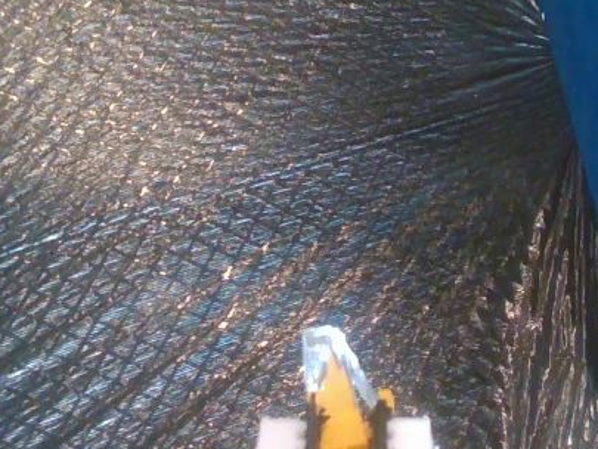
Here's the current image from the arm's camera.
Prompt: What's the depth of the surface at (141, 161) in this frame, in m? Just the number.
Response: 0.364

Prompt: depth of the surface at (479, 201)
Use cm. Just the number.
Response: 38.7

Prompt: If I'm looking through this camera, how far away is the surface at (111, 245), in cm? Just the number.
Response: 35.9

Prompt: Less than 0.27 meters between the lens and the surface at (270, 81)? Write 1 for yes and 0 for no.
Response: 0

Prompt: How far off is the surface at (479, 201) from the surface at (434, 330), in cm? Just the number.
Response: 6.0

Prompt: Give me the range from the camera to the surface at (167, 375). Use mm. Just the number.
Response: 355

